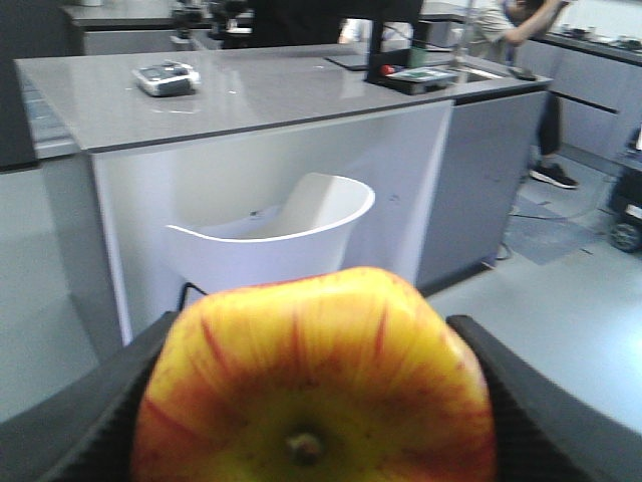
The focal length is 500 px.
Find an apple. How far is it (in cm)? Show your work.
Location: (331, 377)
Endpoints: (152, 374), (482, 374)
Apparent size = 482 - 152 = 330 px
Real size ~ 5.9 cm
Distance from the camera = focal length * real size / apparent size = 500 * 5.9 / 330 = 8.9 cm
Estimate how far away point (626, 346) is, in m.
2.06
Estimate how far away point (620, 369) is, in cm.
194.6
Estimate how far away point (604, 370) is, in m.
1.94
